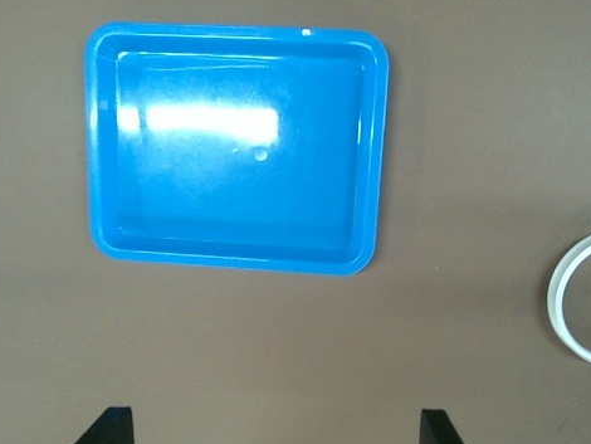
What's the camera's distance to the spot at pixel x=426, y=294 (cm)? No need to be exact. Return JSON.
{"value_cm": 58}
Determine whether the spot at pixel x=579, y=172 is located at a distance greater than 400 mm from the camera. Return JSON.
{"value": true}
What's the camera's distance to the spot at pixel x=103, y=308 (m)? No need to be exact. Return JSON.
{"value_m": 0.62}
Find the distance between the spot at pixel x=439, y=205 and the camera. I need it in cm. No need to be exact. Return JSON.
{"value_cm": 56}
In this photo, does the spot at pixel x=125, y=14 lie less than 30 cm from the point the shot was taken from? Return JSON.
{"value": false}
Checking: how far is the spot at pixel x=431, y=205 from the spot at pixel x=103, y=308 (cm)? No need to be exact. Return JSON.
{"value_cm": 43}
